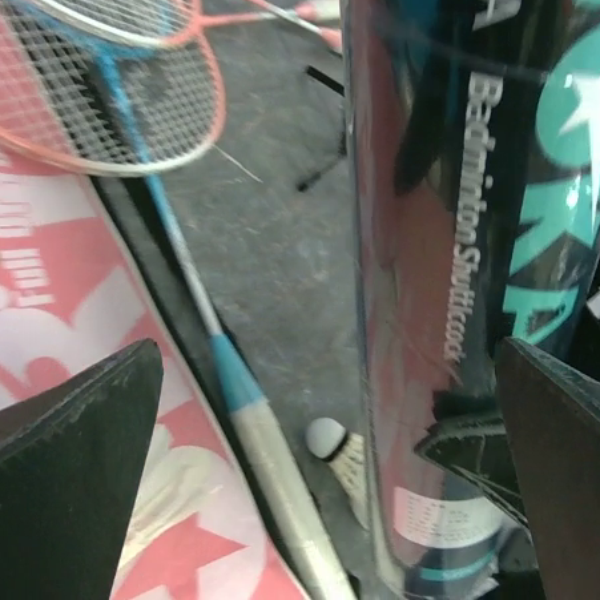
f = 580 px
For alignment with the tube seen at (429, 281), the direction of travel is right.
